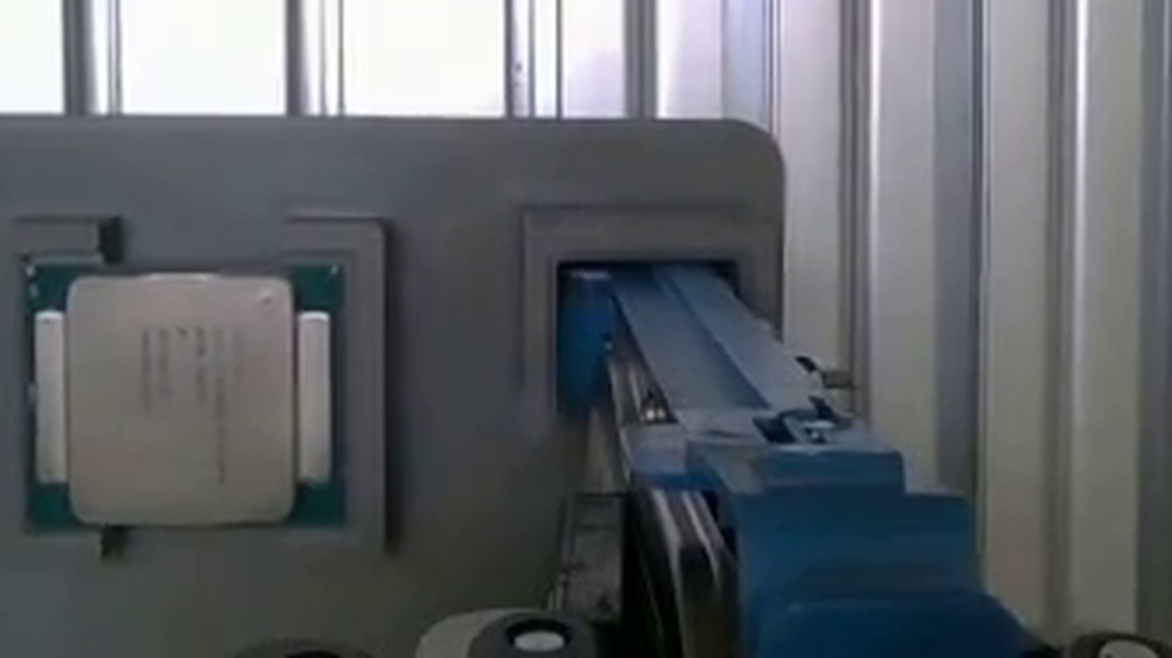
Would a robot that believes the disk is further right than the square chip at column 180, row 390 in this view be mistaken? no
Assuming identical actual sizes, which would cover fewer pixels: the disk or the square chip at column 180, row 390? the square chip
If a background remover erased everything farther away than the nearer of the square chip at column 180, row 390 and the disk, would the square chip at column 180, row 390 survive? no
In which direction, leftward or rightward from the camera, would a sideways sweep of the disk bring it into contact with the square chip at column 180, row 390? leftward
